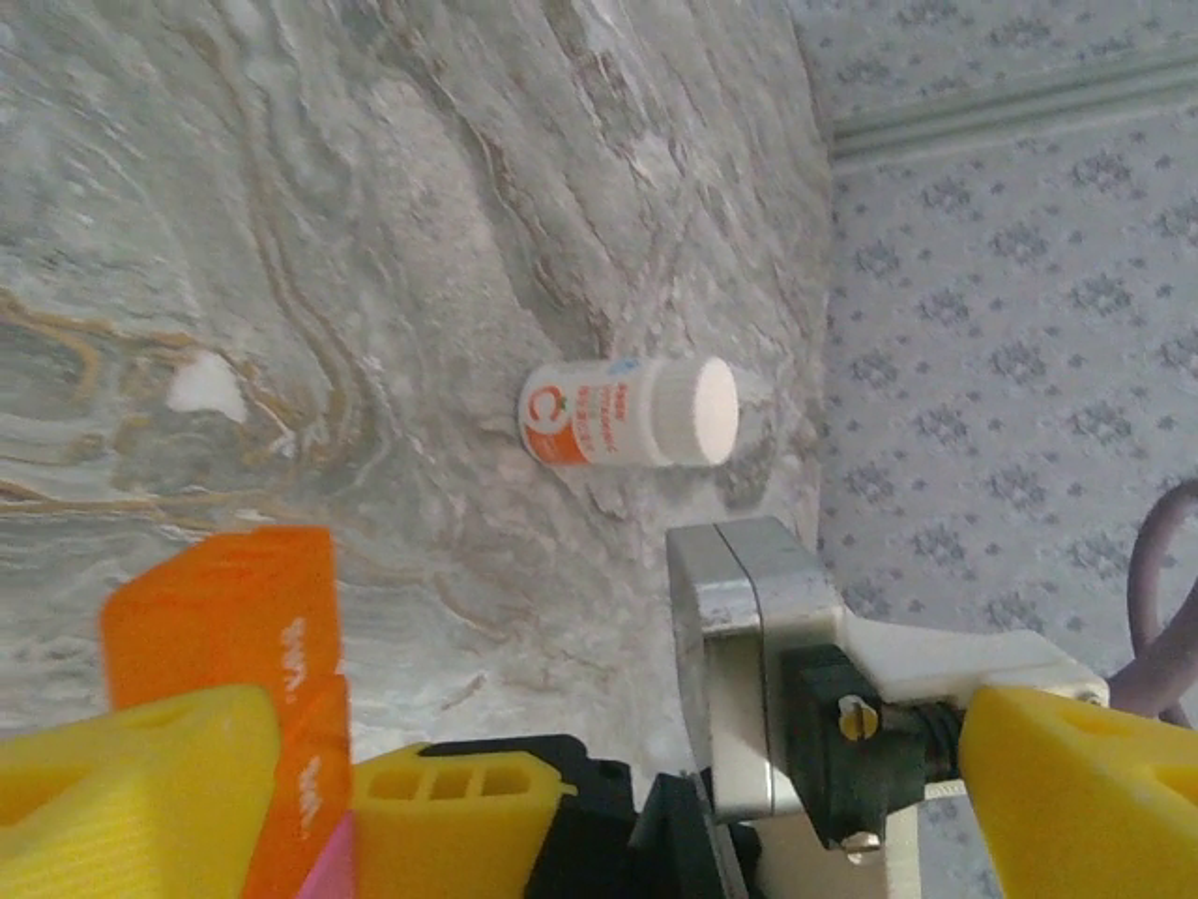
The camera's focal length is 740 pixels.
Guess how far the small white bottle is from the lens.
=> 27.7 cm
I'm curious how wide the small white bottle is.
=> 4.2 cm
how long is the small white bottle actually, not in the image
=> 9.1 cm
